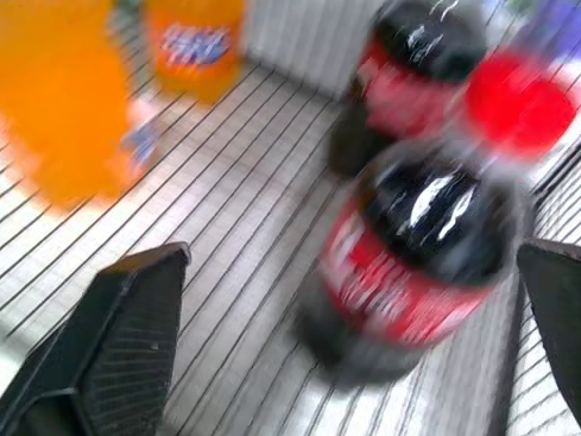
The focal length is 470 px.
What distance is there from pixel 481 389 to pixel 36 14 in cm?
26.1

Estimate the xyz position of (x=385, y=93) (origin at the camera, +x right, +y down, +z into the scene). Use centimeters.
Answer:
(4.7, -6.2, 23.4)

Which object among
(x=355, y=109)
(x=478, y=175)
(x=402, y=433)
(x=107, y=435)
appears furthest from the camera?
(x=355, y=109)

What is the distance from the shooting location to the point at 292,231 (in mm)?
280

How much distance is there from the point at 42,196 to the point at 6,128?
4.7cm

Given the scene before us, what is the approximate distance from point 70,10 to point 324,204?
0.175m

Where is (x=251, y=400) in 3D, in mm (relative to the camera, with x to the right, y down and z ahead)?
(-18, 84, 211)

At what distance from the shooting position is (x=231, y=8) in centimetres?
28.4

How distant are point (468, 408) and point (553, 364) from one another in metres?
0.164

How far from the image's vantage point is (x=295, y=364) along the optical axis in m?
0.227

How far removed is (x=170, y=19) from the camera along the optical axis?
0.904 feet

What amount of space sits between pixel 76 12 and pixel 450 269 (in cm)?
16.6

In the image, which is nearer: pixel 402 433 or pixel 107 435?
pixel 107 435

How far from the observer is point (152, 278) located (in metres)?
0.080

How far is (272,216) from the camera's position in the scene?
0.284 m

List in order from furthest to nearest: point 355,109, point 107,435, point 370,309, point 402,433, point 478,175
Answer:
point 355,109
point 402,433
point 370,309
point 478,175
point 107,435

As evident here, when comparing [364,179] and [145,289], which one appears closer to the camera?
[145,289]

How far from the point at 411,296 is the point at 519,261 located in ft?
0.185

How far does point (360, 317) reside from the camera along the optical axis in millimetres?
187

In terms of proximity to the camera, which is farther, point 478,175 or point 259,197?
point 259,197

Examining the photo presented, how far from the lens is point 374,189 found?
0.503 feet

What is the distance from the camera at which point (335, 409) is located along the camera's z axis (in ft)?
0.712

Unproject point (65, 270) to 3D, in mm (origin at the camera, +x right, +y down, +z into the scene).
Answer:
(-113, 26, 232)
